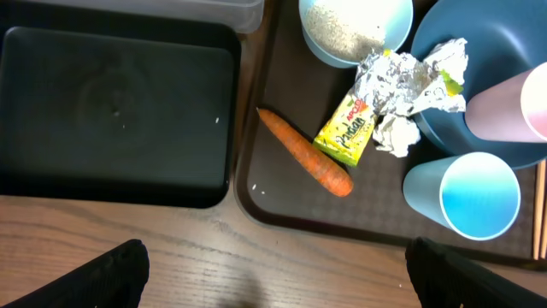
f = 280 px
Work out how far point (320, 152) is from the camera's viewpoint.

Depth: 29.9 cm.

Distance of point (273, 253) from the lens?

About 31.3 cm from the camera.

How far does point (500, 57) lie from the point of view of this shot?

Maybe 33.6 cm.

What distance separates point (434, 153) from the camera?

Somewhere near 33.0 cm.

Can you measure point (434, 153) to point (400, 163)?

About 4.5 cm.

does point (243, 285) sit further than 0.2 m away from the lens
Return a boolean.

True

